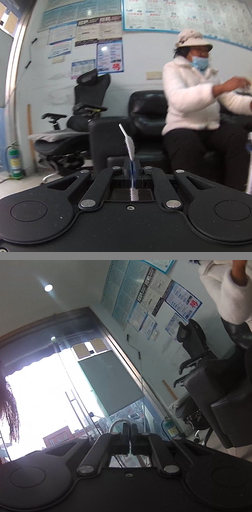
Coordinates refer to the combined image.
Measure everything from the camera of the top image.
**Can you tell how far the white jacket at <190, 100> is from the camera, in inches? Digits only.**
23.7

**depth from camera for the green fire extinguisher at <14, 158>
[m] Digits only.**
1.254

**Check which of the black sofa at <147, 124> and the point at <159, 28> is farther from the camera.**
point at <159, 28>

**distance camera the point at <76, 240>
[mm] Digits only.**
39

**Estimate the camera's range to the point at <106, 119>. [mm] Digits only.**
646

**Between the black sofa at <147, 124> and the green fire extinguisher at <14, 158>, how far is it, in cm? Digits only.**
148.3

